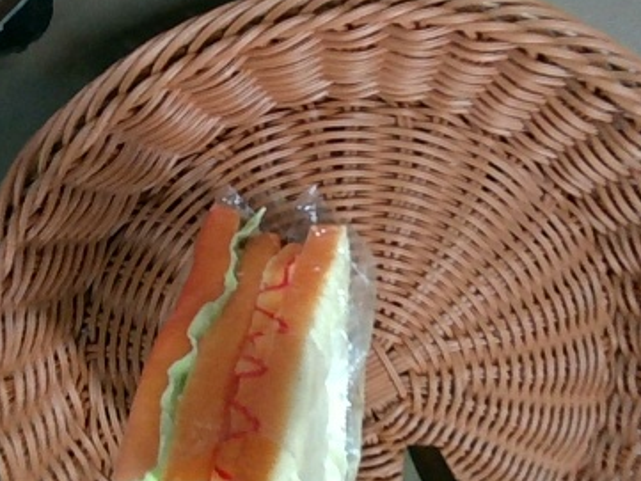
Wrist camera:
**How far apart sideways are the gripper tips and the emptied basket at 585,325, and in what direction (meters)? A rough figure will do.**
0.14 m to the right

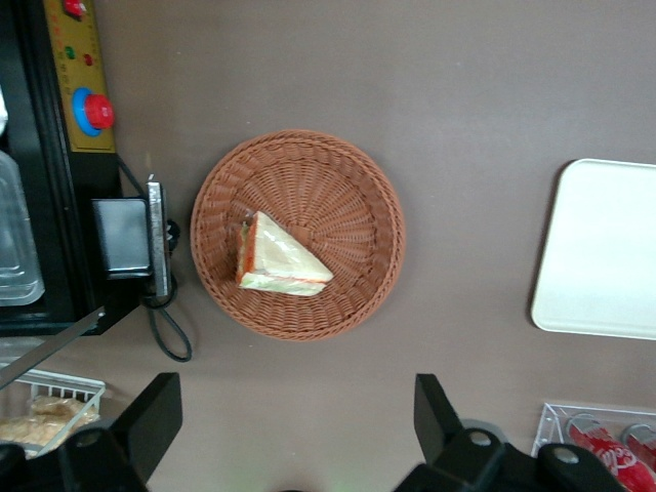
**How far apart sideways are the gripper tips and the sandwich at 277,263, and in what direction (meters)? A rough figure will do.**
0.05 m to the left

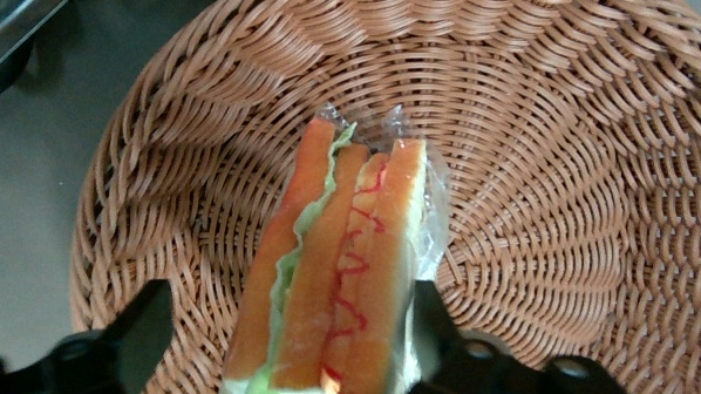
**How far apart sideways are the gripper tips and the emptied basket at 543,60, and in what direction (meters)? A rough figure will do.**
0.11 m to the right

